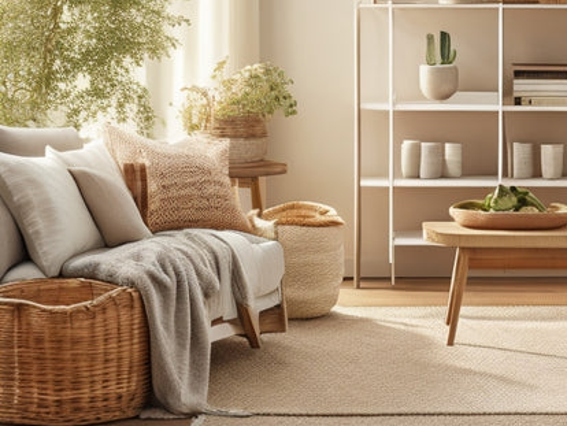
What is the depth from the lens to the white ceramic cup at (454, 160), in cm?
610.9
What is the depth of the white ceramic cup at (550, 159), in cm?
606.2
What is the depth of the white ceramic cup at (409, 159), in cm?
610.9
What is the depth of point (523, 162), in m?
6.094
